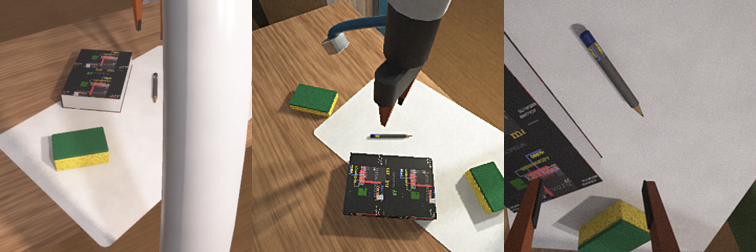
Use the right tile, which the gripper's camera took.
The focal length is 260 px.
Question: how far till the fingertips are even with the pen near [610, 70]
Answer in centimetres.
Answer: 12 centimetres.

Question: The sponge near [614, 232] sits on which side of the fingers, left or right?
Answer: Right.

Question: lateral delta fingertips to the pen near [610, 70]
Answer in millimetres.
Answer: Right by 14 millimetres.

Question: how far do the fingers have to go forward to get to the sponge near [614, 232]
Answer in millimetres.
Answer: 88 millimetres.

